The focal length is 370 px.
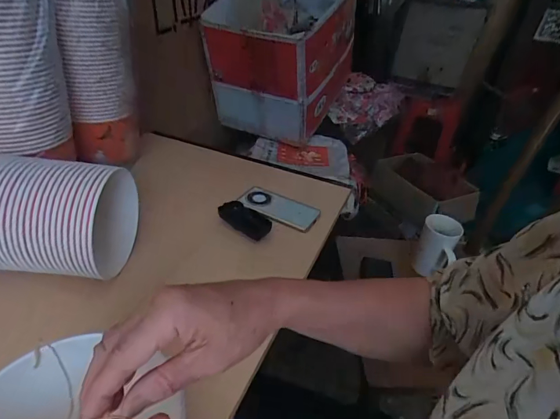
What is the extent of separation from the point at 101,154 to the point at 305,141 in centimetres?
85.6

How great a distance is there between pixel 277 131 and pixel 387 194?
1.854ft

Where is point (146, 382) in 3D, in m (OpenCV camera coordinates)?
(-0.087, 0.113, 0.240)

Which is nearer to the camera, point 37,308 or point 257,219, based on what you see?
point 37,308

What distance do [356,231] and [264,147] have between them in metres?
0.578

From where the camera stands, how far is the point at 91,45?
66.5 centimetres

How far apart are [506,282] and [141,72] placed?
1227 millimetres

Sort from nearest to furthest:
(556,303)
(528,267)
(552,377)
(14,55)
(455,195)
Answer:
(552,377)
(556,303)
(528,267)
(14,55)
(455,195)

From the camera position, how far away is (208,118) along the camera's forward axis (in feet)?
4.509

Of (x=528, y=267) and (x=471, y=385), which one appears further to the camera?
(x=528, y=267)

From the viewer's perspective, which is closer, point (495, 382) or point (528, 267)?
point (495, 382)

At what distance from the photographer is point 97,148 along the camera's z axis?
0.753 meters

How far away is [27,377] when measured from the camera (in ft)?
1.045

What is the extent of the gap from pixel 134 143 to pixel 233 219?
31.8 centimetres

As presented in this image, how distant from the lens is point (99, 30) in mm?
660

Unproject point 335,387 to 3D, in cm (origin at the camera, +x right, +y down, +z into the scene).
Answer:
(9.9, 31.4, 64.8)

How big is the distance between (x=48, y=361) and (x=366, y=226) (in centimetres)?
141.4

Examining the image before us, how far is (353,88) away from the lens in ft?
5.465

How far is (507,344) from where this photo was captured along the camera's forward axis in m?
0.248

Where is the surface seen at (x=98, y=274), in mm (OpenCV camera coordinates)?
(-254, 91, 513)

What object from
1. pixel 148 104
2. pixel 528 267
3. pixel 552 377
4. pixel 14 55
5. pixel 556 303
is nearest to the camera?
pixel 552 377

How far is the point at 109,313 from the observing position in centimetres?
59.1

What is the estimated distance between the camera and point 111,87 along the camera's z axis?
2.381 ft
